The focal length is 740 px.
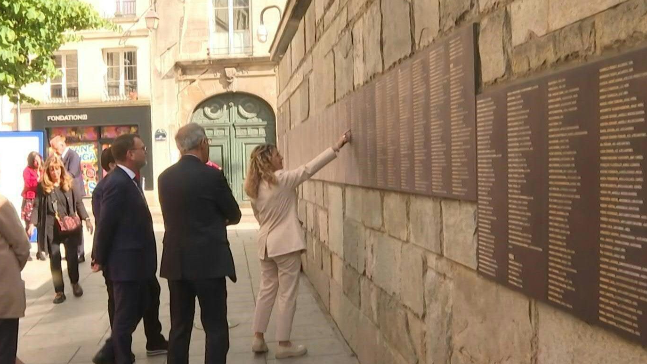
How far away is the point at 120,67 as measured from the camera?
25948 millimetres

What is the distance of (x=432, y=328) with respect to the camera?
3701mm

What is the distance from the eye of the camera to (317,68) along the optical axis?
757 centimetres

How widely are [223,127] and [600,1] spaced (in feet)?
77.3

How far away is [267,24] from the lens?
2462cm

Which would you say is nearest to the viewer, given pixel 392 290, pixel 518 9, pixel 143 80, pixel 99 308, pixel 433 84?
pixel 518 9

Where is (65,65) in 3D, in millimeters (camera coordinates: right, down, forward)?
(-9209, -4165, 26277)

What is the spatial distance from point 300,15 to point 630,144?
24.0 ft

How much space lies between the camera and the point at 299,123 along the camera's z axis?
923 cm

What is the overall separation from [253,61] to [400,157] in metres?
21.1

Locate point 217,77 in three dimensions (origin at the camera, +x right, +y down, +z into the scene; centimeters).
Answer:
(-356, -350, 2498)

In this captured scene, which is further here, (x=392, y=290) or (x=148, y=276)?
(x=148, y=276)

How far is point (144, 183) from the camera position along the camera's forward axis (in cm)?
2409

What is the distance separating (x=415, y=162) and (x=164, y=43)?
883 inches

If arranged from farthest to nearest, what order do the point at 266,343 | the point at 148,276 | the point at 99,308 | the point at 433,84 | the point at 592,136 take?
the point at 99,308
the point at 266,343
the point at 148,276
the point at 433,84
the point at 592,136

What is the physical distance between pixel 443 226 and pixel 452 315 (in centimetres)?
41

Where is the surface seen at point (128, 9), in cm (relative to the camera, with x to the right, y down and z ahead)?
(-676, -598, 2561)

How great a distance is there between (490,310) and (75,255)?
6797 millimetres

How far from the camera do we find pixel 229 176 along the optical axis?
2510cm

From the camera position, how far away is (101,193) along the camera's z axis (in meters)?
5.73

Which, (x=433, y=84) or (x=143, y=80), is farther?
(x=143, y=80)

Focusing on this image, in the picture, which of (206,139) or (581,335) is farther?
(206,139)

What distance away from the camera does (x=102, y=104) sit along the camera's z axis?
1010 inches
